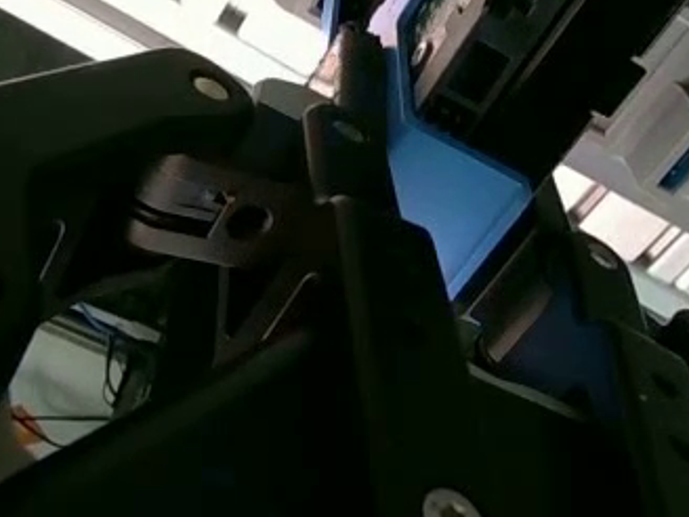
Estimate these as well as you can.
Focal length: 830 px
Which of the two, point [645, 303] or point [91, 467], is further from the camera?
point [645, 303]
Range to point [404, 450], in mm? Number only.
70
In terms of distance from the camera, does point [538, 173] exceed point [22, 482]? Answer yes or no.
Yes
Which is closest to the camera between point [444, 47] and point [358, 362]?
point [358, 362]
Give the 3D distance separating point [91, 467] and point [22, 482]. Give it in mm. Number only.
5
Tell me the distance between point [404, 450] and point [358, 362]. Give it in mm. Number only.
10
